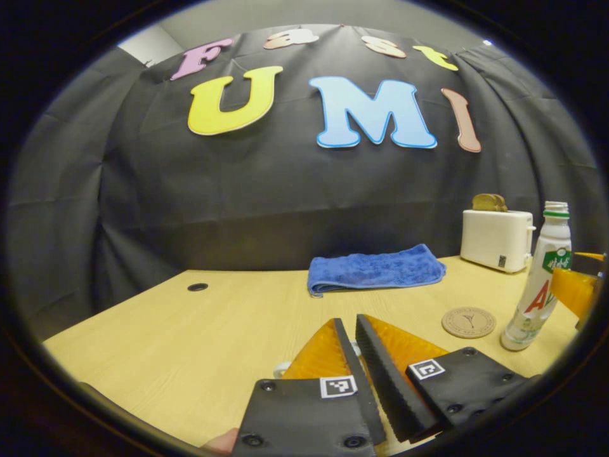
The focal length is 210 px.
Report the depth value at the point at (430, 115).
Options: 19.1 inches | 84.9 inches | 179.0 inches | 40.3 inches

19.1 inches

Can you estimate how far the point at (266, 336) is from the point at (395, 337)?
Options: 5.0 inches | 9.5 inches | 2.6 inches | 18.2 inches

9.5 inches

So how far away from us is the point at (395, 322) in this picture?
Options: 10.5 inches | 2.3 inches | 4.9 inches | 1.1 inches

10.5 inches

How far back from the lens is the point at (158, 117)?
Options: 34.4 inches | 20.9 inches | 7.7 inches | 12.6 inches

20.9 inches

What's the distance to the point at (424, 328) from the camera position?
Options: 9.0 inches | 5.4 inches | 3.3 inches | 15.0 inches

9.0 inches

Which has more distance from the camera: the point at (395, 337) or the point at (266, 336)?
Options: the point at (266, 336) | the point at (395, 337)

the point at (266, 336)

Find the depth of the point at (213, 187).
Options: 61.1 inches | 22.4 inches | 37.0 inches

22.4 inches

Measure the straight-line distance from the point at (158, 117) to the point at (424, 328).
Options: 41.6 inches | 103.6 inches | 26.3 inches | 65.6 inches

41.6 inches

